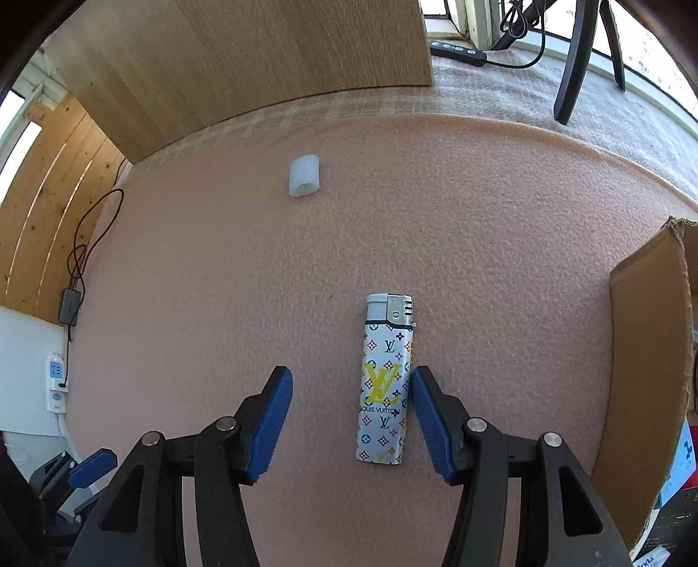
When you look at this photo, can you tell me which of the two, the spot at <397, 412> or the spot at <265, 207>, is positioned farther away from the camera that took it?
=> spot at <265, 207>
What is the distance between the camera and the spot at <225, 148>, in inches? Just the number.
=> 9.0
I'm checking: the spot at <390, 303> further than 2.4 inches from the camera?
=> yes
What's the 3D distance the spot at <225, 148> to the spot at <134, 201>, in inches? Just the number.
=> 8.2
Can you measure the spot at <169, 217> to the spot at <412, 326>, in inches? Just the number.
=> 10.6
